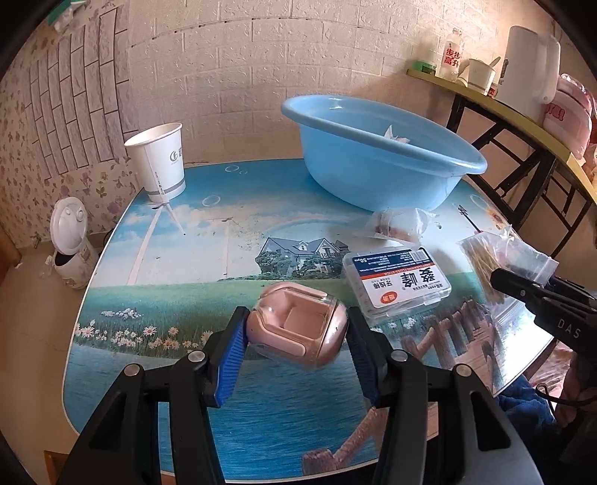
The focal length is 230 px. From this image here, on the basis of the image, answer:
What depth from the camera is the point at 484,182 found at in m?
0.479

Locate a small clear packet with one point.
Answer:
(397, 226)

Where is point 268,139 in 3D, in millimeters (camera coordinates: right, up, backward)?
(-98, 370, -681)

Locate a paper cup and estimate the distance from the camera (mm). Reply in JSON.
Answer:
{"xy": [159, 160], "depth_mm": 205}

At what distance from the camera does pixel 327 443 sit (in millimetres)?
96

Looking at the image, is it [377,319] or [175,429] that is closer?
[175,429]

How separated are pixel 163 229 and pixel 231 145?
0.575m

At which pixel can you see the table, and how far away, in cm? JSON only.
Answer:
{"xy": [179, 261], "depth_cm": 18.2}

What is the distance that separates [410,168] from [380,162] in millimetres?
27

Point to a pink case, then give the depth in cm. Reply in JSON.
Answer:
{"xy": [297, 330], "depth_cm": 10.0}

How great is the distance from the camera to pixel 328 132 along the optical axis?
0.163 metres

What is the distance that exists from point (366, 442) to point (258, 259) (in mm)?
158

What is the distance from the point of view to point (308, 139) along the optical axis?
219 mm

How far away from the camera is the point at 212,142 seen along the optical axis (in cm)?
65.5

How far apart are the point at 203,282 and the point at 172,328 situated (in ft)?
0.147

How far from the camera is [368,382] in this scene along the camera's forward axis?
73 mm

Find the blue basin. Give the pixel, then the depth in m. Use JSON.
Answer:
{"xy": [377, 157], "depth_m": 0.171}

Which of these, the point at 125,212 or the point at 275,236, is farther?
the point at 125,212

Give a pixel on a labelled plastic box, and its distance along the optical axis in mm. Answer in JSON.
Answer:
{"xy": [397, 282], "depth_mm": 148}

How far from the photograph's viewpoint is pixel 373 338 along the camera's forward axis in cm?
8.8

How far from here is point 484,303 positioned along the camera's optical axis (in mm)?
165

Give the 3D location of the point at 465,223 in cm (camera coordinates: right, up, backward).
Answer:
(23.2, 4.1, -25.5)

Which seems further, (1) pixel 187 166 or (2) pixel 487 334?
(1) pixel 187 166
